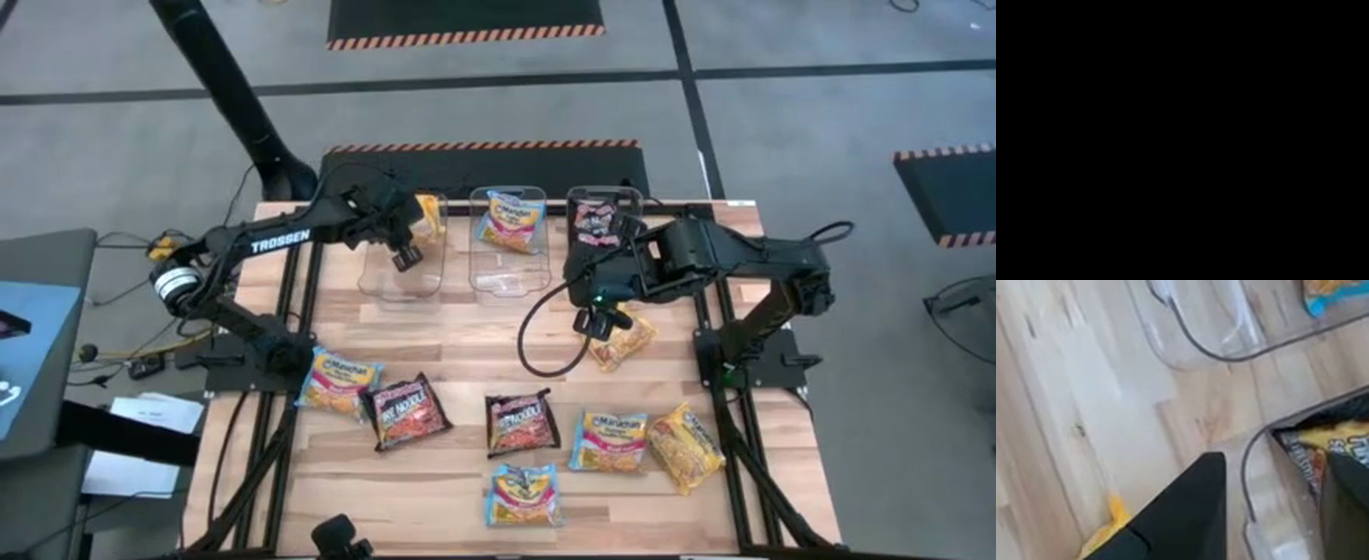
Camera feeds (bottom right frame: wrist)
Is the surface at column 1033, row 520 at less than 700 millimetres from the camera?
yes
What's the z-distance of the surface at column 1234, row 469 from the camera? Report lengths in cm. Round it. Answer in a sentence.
The distance between the lens and the surface at column 1234, row 469 is 43 centimetres.
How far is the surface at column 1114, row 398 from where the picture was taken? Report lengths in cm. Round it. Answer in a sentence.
Relative to the camera, the surface at column 1114, row 398 sits at a depth of 42 centimetres.
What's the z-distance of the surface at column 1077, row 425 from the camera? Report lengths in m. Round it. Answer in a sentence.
From the lens, the surface at column 1077, row 425 is about 0.41 metres away.
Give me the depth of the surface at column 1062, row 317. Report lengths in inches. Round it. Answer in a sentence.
Looking through the camera, the surface at column 1062, row 317 is about 16 inches away.
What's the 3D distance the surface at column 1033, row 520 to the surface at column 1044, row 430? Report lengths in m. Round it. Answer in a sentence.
The surface at column 1044, row 430 lies at a distance from the surface at column 1033, row 520 of about 0.06 metres.
